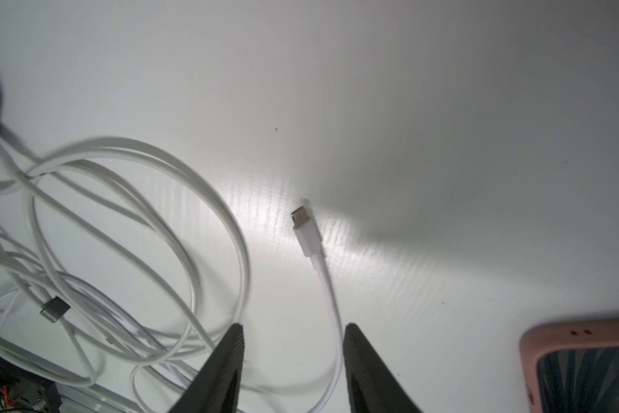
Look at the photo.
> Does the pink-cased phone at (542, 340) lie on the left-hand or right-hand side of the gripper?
right
